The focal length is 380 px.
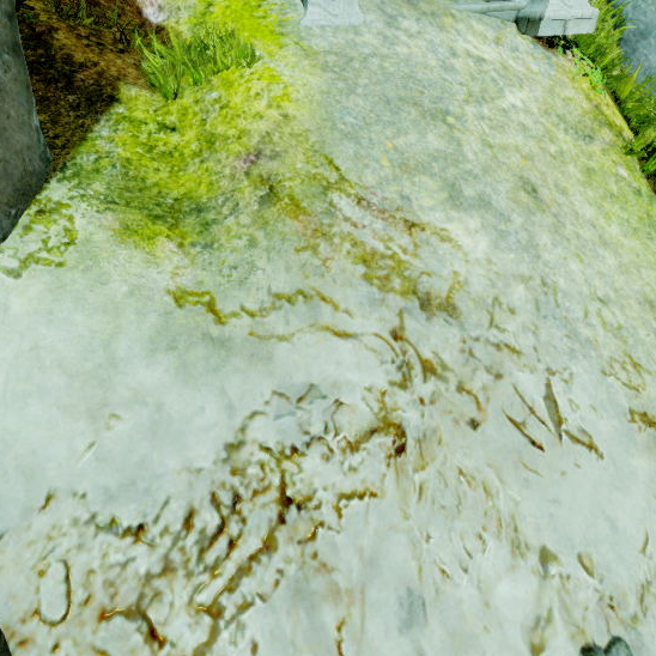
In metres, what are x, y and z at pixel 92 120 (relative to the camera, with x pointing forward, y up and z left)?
(2.52, 1.37, 1.55)

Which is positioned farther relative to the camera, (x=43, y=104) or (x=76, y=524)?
(x=43, y=104)

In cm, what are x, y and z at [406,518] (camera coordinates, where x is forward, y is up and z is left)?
(206, -101, -42)

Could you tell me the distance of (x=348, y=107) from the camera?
286 centimetres

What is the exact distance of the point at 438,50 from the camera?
348cm

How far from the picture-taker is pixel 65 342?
2.03m

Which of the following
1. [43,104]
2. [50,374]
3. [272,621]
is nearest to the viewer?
[272,621]

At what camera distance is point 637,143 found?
145 inches

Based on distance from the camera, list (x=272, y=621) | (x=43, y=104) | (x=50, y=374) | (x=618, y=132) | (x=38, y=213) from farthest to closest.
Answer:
(x=618, y=132), (x=43, y=104), (x=38, y=213), (x=50, y=374), (x=272, y=621)

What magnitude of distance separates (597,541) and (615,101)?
5.40m

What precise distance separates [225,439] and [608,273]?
3033 mm

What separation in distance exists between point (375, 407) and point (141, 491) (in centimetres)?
126

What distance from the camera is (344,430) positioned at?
2.14 m

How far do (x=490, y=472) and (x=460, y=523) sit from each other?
0.32 meters

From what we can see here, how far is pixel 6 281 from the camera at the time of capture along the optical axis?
2.06m

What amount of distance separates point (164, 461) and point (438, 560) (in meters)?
1.50

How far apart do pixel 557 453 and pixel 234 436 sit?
185cm

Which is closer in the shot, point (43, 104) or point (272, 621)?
point (272, 621)

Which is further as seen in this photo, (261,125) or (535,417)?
(261,125)

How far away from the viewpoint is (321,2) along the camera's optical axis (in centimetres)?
333

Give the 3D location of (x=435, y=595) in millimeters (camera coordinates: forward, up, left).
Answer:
(1984, -1362, -549)

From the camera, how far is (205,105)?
2692 millimetres

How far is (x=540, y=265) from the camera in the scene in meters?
2.71
